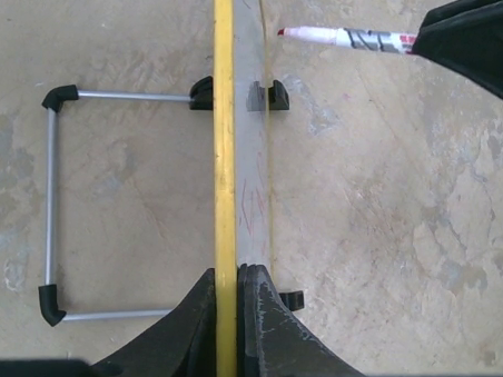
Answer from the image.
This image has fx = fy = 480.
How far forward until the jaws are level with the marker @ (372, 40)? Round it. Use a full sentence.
Moving straight along its axis, the tool tip reaches the level of the marker @ (372, 40) after 13 cm.
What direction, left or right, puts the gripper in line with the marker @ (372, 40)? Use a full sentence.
To grasp the marker @ (372, 40), the jaws have to slide right.
